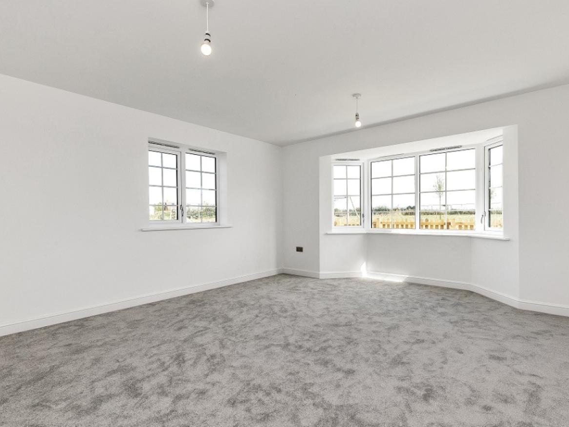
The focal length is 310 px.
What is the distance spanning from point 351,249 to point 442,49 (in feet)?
12.4

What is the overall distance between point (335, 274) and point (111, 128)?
4183mm

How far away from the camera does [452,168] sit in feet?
16.4

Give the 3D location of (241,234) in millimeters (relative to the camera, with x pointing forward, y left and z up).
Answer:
(5542, 748, -364)

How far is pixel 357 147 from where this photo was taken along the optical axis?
527 centimetres

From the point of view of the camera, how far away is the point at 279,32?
2.41 metres

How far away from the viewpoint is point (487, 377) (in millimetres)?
2117

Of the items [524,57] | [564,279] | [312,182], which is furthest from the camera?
[312,182]

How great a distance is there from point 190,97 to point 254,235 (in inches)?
109

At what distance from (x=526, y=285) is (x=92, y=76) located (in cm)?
536

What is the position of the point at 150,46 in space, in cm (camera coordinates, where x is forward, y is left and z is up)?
(264, 112, 140)

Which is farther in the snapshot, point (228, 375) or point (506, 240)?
point (506, 240)

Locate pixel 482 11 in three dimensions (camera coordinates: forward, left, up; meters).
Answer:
(2.12, -1.39, 1.42)

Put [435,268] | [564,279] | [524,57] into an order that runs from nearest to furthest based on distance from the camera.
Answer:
[524,57] < [564,279] < [435,268]

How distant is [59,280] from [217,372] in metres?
2.36

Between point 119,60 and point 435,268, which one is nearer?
point 119,60

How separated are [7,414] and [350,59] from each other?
352 centimetres

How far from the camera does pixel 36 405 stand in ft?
6.39

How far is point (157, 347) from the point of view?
2781mm

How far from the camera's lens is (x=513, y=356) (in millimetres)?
2423

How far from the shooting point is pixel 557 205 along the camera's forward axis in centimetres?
341

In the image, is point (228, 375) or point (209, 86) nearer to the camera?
point (228, 375)

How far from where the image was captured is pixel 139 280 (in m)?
4.17
